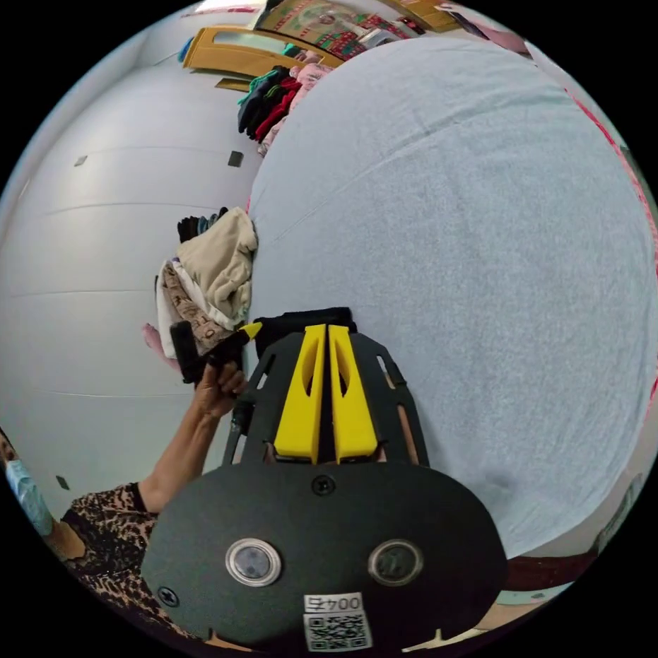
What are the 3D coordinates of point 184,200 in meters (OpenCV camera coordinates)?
(-0.883, -0.807, 0.878)

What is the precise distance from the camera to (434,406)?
0.567 ft

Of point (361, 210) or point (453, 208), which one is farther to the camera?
point (361, 210)

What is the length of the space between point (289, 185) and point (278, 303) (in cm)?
31.6

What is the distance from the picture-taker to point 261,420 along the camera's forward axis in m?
0.066

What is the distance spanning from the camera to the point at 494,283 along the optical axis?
0.130 metres

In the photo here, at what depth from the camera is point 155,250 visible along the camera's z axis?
2.661 feet

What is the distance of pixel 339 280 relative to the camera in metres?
0.288

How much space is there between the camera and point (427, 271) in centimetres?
18.1

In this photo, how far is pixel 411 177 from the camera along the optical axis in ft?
0.588

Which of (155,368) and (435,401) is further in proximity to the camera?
(155,368)

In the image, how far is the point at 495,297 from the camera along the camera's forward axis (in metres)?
0.130

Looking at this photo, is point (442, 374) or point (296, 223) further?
point (296, 223)

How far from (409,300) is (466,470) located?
0.603ft

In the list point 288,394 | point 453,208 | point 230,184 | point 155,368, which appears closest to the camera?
point 288,394

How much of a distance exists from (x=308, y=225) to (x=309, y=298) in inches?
5.79

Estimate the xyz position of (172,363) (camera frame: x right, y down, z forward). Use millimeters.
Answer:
(-594, 124, 602)

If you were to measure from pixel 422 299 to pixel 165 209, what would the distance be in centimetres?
142.1

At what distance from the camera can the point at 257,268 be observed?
1.992 feet

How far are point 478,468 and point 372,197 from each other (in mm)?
332

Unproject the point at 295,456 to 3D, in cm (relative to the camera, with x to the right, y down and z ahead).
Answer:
(-1.1, 4.3, 5.8)

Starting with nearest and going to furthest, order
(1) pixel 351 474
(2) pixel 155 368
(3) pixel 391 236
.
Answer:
(1) pixel 351 474, (3) pixel 391 236, (2) pixel 155 368

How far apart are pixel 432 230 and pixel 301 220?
0.294 metres
